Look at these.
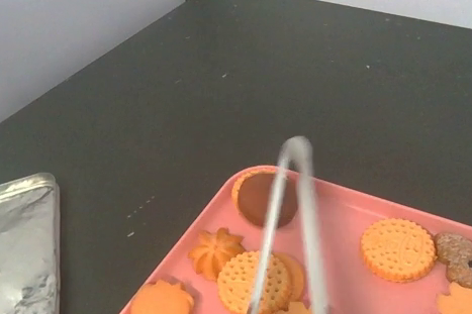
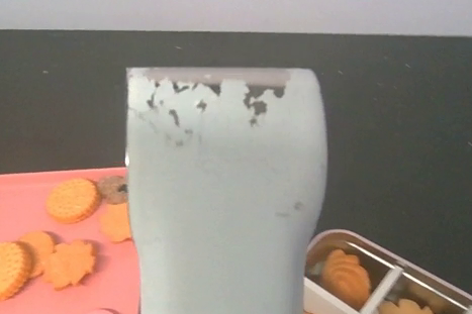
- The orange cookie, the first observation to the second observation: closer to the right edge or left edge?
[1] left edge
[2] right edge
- 1
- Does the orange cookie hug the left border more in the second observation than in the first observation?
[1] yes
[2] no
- 1
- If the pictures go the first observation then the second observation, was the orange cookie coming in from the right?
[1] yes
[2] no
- 1
